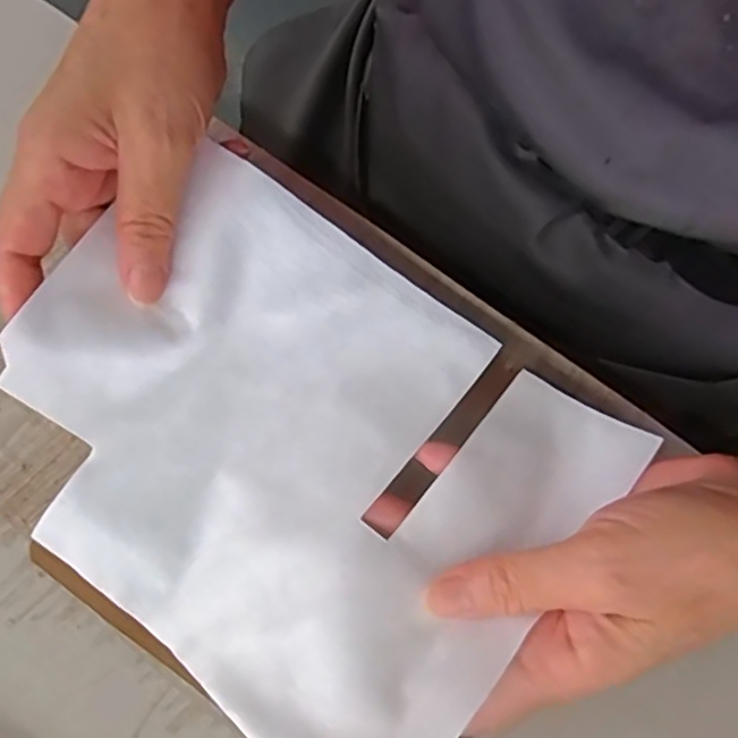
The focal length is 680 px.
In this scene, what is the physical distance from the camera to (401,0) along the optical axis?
36.3 centimetres

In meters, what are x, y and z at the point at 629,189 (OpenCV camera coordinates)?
(0.091, -0.061, 0.258)

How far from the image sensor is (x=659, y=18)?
0.689 ft

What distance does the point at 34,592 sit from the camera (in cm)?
25.9

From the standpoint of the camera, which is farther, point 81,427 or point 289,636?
point 81,427

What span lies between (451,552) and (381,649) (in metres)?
0.043

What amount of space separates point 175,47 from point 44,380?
12.9 centimetres

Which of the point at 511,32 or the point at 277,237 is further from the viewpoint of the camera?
the point at 277,237

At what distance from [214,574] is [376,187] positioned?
239 mm

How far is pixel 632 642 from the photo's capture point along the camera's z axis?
20.6 centimetres

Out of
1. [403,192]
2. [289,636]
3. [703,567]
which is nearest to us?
[703,567]

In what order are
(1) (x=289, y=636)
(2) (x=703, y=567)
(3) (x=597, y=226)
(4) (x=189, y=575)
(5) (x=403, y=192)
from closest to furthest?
(2) (x=703, y=567) → (1) (x=289, y=636) → (4) (x=189, y=575) → (3) (x=597, y=226) → (5) (x=403, y=192)

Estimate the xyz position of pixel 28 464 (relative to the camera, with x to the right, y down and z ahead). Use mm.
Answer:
(-144, 40, 277)

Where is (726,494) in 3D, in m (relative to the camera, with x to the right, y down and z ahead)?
(0.107, 0.039, 0.212)

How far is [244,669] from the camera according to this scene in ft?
0.767

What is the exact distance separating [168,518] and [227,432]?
4.2 cm

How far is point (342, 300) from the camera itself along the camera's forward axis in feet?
0.924

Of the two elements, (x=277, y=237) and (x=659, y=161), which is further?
(x=277, y=237)

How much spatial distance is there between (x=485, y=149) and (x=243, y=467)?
186 millimetres

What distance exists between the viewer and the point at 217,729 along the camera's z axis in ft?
0.812

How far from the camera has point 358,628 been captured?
23.1 centimetres

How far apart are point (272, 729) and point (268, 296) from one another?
0.540 feet

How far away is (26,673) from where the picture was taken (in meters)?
0.247
